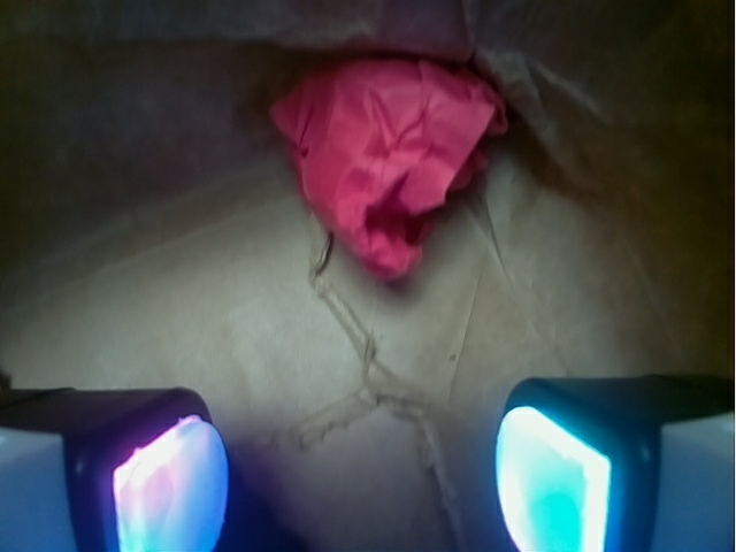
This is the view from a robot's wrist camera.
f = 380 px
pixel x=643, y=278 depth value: 10.1 cm.
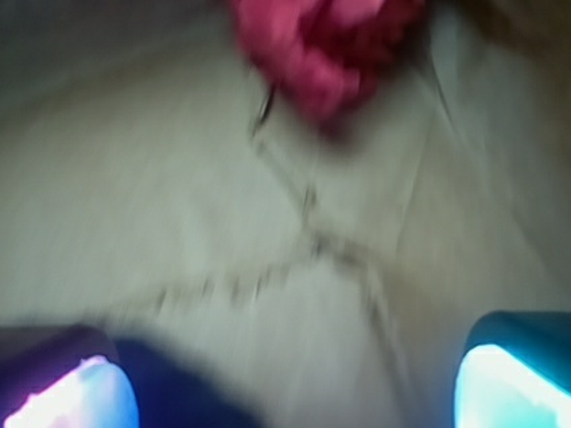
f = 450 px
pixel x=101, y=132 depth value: 12.1 cm.
